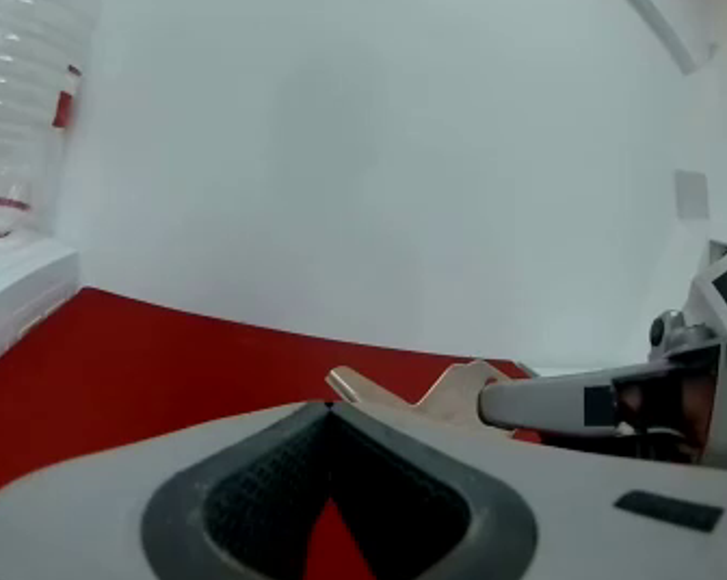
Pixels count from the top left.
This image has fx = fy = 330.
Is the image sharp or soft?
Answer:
Slightly soft
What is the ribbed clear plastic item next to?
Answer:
It is next to the white wall, on the left.
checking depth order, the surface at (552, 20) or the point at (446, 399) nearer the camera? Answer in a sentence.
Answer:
I'd say the point at (446, 399).
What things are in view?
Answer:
Gripper fingers, red surface, white wall, ribbed clear plastic item, grey device with a beige tip
